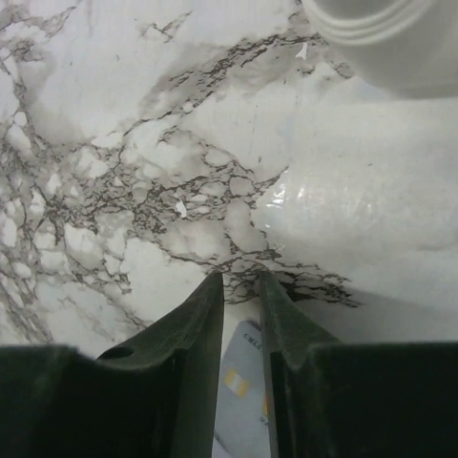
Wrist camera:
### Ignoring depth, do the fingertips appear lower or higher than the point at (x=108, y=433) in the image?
In the image, the fingertips appear higher than the point at (x=108, y=433).

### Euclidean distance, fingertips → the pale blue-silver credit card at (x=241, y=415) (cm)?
Distance is 6.3 centimetres.

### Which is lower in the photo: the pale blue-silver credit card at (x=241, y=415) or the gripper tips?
In the photo, the pale blue-silver credit card at (x=241, y=415) appears lower than the gripper tips.

